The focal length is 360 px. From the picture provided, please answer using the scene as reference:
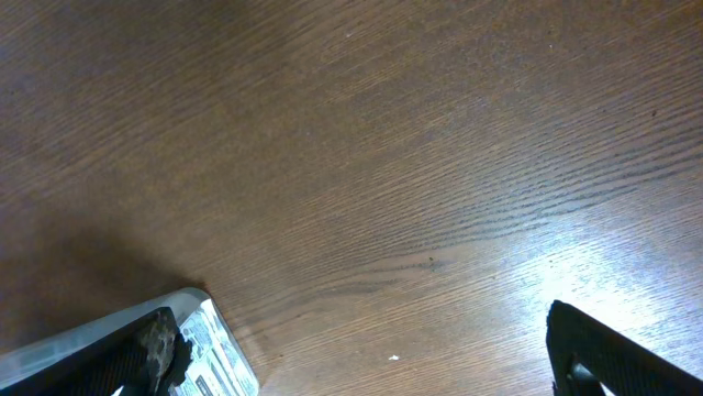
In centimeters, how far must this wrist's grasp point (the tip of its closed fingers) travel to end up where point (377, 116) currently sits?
16.9

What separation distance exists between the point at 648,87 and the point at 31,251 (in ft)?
1.525

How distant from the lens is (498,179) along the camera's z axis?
0.239 metres

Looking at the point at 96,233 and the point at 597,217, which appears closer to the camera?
the point at 597,217

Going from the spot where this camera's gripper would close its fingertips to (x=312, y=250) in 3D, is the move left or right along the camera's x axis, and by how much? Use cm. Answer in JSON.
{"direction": "left", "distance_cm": 2.6}

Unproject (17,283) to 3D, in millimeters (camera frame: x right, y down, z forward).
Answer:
(-280, 73, 299)

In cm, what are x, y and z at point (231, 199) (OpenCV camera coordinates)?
(-8.6, 0.2, 26.1)

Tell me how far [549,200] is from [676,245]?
0.091 meters

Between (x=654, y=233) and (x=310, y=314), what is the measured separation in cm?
24.9

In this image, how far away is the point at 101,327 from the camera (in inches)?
11.58

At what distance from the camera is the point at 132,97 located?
0.820 feet

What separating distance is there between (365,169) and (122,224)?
7.63 inches

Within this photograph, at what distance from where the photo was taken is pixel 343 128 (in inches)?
9.50

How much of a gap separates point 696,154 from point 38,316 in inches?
20.14

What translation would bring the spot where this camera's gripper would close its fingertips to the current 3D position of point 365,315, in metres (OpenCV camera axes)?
(0.013, 0.056, 0.179)

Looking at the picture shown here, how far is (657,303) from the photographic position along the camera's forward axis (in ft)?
0.820

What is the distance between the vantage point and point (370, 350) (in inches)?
11.07

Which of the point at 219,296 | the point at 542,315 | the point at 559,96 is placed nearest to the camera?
the point at 559,96

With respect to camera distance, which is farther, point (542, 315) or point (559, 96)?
point (542, 315)

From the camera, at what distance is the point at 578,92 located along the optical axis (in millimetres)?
222

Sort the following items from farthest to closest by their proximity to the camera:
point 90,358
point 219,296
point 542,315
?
point 219,296, point 542,315, point 90,358

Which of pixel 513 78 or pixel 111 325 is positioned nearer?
pixel 513 78

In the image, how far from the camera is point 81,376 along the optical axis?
0.063 metres

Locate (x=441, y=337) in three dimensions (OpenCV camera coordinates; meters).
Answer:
(0.071, 0.107, 0.272)

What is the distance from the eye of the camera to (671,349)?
0.844 feet

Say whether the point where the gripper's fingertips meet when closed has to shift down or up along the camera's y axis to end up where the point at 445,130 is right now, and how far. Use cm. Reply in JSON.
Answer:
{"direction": "up", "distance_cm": 7.9}

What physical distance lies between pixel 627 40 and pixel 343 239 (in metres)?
0.218
